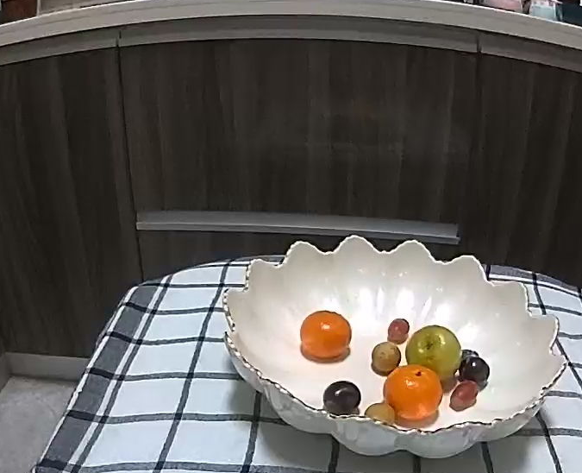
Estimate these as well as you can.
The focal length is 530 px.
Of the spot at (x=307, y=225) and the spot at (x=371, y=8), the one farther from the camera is the spot at (x=307, y=225).
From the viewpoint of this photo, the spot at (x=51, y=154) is 91.1 centimetres away.
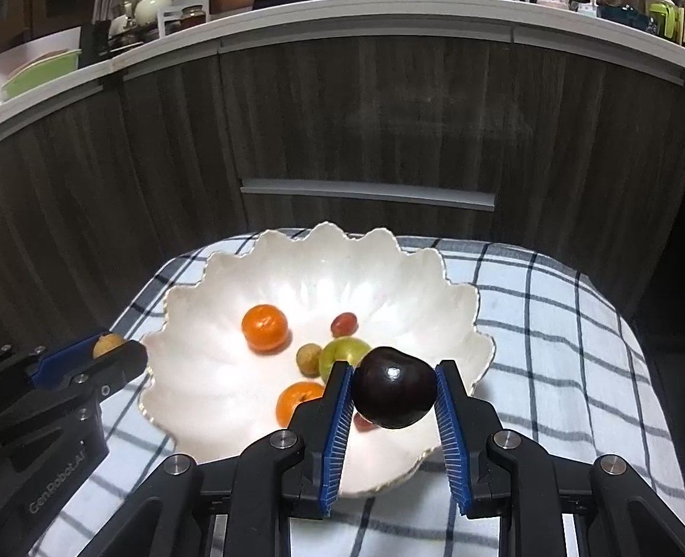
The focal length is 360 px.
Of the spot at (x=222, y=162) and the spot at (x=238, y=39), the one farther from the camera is the spot at (x=222, y=162).
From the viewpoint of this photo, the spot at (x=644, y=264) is 60.8 centimetres away.
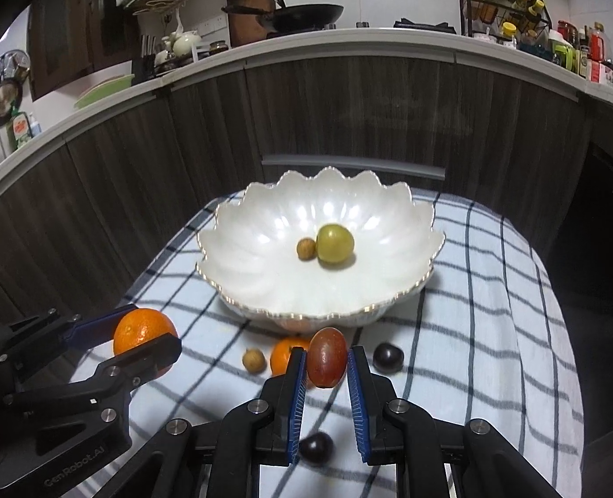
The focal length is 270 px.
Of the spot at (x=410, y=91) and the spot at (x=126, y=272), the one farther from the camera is the spot at (x=126, y=272).
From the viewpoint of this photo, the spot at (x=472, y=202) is 42.6 centimetres away.
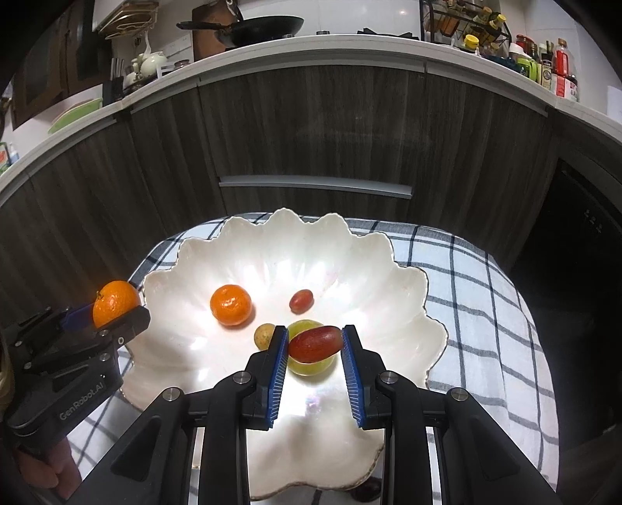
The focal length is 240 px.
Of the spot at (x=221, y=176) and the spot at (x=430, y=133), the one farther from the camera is the spot at (x=221, y=176).
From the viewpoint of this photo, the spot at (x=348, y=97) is 44.8 centimetres away.
